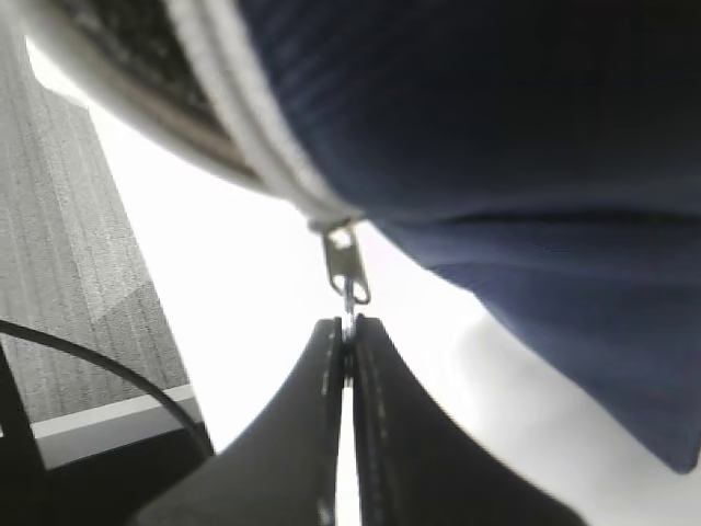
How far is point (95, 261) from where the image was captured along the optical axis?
1.321m

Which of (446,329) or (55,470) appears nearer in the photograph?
(446,329)

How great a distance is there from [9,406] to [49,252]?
3.807ft

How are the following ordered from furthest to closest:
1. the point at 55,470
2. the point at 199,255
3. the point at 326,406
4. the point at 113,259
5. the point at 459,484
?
the point at 113,259, the point at 55,470, the point at 199,255, the point at 326,406, the point at 459,484

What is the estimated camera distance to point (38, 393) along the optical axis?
1.181m

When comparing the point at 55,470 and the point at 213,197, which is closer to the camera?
the point at 213,197

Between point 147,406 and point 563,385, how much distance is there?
51.9cm

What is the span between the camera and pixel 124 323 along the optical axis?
47.79 inches

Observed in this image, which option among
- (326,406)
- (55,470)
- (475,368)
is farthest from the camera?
(55,470)

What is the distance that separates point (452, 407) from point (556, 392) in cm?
3.1

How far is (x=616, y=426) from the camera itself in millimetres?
146

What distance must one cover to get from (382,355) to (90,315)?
4.352ft

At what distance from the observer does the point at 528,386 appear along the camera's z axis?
0.520 ft

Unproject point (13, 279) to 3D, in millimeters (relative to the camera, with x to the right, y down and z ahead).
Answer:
(-888, 98, 1419)

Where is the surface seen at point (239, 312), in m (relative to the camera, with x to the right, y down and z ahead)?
(-0.044, 0.027, 0.209)

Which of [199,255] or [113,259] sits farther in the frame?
[113,259]

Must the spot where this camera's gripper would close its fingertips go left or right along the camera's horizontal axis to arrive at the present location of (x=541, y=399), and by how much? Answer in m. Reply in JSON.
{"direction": "right", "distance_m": 0.056}

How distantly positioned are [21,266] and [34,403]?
1.380 ft

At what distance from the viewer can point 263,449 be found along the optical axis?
2.80 inches

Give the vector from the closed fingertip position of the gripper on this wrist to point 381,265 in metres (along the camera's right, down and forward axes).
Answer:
(0.011, -0.017, 0.070)

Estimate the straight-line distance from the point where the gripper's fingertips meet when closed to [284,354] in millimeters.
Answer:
79

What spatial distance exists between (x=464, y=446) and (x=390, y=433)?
0.033 feet

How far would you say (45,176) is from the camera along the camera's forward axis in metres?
1.523

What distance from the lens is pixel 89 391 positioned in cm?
116.1

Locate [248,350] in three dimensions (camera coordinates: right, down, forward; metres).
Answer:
(-0.039, 0.040, 0.202)

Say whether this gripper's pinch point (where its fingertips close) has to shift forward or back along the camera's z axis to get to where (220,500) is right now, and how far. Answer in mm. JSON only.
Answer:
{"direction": "back", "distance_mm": 61}

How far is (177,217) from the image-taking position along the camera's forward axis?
239 millimetres
